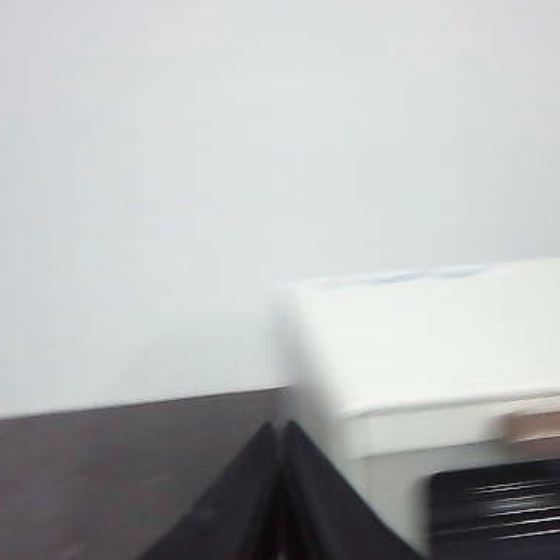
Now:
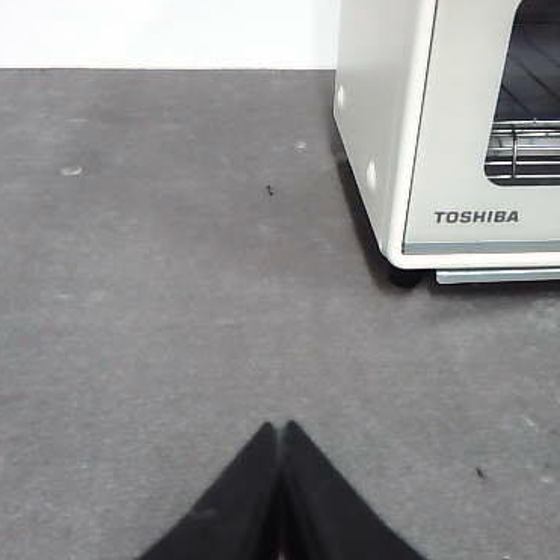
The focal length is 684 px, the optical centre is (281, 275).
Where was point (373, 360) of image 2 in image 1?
out of view
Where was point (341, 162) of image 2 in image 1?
hidden
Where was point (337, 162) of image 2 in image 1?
hidden
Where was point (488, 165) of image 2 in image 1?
out of view
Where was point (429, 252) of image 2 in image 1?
out of view
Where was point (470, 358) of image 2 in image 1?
out of view
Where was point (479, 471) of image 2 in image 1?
out of view
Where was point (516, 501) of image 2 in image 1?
out of view
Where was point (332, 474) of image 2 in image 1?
on the gripper
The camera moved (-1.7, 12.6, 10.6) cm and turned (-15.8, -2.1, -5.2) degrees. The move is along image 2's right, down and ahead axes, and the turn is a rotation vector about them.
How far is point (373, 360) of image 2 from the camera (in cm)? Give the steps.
Same point in image 1: out of view, so can't triangulate
Depth ≈ 32.9 cm
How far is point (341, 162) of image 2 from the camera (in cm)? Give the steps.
Same point in image 1: hidden, so can't triangulate
Depth ≈ 52.2 cm
